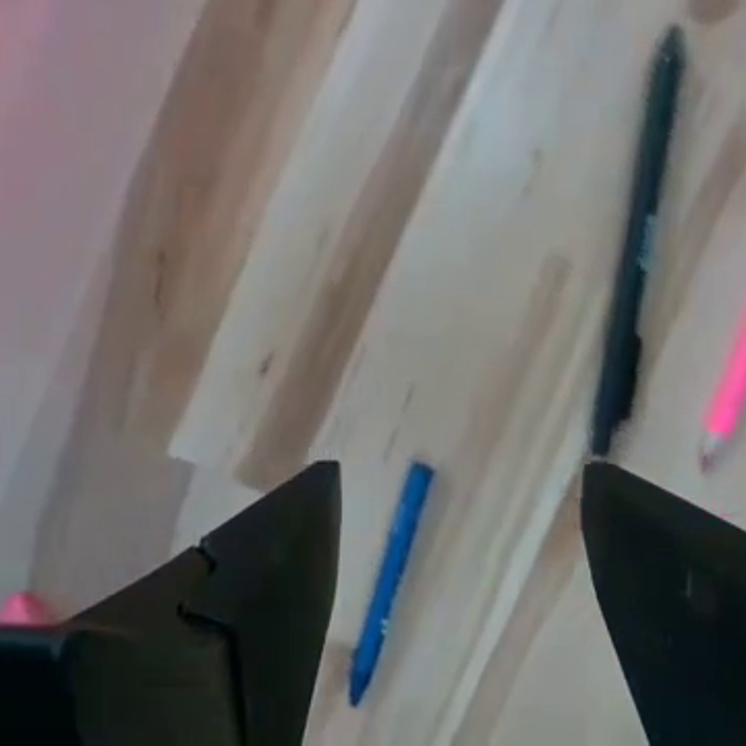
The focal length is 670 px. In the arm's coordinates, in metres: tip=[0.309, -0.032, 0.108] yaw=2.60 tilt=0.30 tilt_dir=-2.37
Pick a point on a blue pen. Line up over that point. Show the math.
Blue pen: pixel (419, 473)
Where the gripper would land: (415, 416)
Gap right in the picture ≈ 0.002 m
Gap up in the picture ≈ -0.020 m
Picture right, in the arm's axes = (cos(yaw), sin(yaw)) = (cos(2.60), sin(2.60)) = (-0.857, 0.516)
Picture up, in the arm's axes = (-sin(yaw), cos(yaw)) = (-0.516, -0.857)
Move = gap right * picture right + gap up * picture up = 0.002 * (-0.857, 0.516) + (-0.020) * (-0.516, -0.857) = (0.009, 0.018) m
Goal = tip + move = (0.309, -0.032) + (0.009, 0.018) = (0.318, -0.014) m
Length of the move = sqrt(0.009^2 + 0.018^2) = 0.02012 m
Already lined up (within 0.02 m)? 0.02012 >= 0.02, so no
